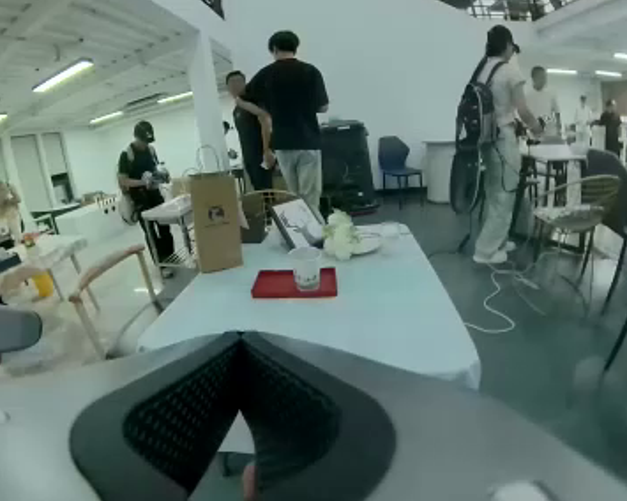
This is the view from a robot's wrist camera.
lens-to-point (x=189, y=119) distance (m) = 4.07
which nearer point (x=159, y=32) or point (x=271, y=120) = point (x=271, y=120)
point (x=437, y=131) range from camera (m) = 3.04
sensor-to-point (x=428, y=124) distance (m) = 3.03
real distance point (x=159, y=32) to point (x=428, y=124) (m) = 3.57
